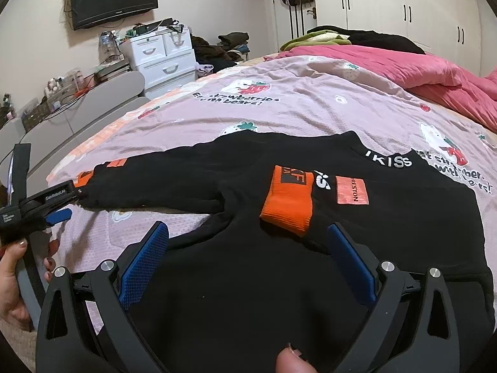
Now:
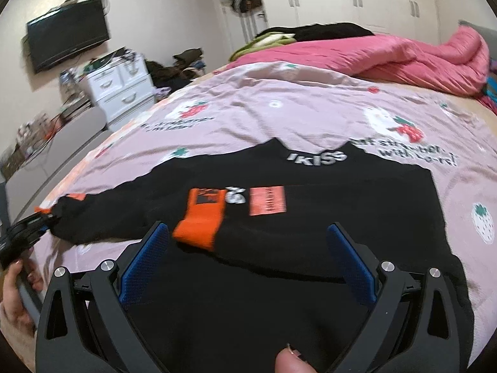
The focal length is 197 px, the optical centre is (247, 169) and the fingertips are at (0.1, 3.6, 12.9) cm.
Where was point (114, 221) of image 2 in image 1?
[164, 190]
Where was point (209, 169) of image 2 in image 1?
[284, 149]
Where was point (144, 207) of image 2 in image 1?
[208, 178]
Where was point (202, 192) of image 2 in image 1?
[287, 171]
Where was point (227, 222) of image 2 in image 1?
[318, 206]
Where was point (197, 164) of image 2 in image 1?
[270, 141]
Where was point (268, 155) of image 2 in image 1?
[344, 147]
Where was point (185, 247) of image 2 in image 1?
[270, 228]
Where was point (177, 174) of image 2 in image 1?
[248, 147]
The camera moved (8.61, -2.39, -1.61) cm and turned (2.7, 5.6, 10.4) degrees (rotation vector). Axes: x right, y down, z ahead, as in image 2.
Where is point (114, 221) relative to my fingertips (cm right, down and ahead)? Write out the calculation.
Same point in image 1: (164, 190)
Lens distortion: too large to triangulate
Depth ≈ 24.2 cm
Right of the camera ≈ -20.4 cm
Down from the camera ≈ 7.9 cm
From the fingertips = (right, down, depth) - fingertips = (-20.4, 7.9, 24.2) - (0.1, 3.6, 12.9) = (-20.5, 4.3, 11.3) cm
Between the fingers? no
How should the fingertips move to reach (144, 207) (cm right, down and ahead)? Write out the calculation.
Same point in image 1: (208, 178)
Lens distortion: too large to triangulate
Depth ≈ 25.2 cm
Right of the camera ≈ -14.9 cm
Down from the camera ≈ 5.4 cm
From the fingertips = (right, down, depth) - fingertips = (-14.9, 5.4, 25.2) - (0.1, 3.6, 12.9) = (-15.0, 1.8, 12.3) cm
Between the fingers? no
